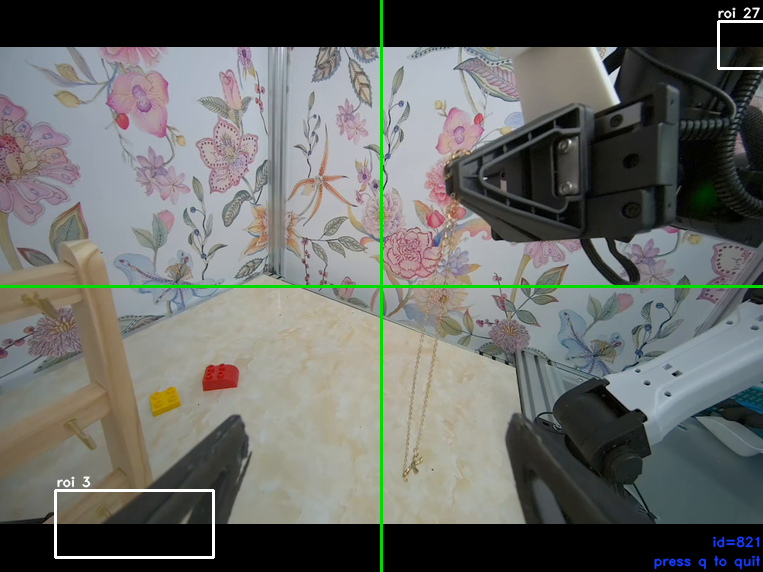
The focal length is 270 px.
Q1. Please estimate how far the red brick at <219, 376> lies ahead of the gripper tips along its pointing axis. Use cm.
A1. 25.1 cm.

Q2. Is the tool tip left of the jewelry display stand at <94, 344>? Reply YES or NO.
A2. NO.

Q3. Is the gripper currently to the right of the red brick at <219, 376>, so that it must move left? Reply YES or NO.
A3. YES.

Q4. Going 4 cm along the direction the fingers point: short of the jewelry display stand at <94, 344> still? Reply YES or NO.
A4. YES.

